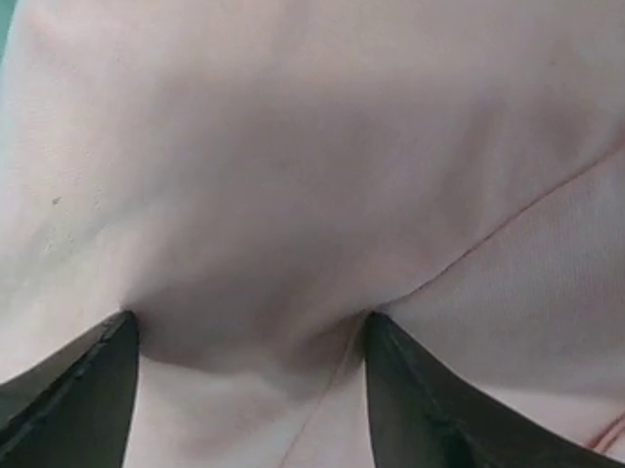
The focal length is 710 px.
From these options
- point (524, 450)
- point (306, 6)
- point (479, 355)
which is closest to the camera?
point (524, 450)

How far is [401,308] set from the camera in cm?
14.6

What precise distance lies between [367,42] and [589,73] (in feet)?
0.126

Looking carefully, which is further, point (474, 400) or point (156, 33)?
point (156, 33)

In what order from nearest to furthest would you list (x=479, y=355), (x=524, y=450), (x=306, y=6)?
(x=524, y=450), (x=306, y=6), (x=479, y=355)

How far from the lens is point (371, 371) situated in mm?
138

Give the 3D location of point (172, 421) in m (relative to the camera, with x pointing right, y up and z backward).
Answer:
(-0.032, -0.043, -0.160)

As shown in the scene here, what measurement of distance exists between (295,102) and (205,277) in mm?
40

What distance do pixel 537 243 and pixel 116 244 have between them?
82 mm

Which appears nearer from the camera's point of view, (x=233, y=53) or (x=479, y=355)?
(x=233, y=53)

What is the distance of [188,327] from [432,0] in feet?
0.262

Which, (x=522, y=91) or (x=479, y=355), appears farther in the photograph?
(x=479, y=355)

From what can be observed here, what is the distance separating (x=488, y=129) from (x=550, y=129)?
0.035ft

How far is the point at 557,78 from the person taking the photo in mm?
124

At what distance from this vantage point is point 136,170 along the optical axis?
0.135 m

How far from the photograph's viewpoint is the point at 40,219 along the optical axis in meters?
0.142

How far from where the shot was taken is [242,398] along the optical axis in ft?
0.518

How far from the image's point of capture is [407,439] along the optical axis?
101mm

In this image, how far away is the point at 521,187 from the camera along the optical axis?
5.29 inches

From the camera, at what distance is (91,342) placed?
0.123m

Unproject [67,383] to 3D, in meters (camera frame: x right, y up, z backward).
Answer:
(-0.036, -0.022, -0.102)

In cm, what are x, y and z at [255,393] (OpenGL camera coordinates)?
(-1.3, -3.5, -15.7)

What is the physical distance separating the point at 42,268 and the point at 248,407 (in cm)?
5.4
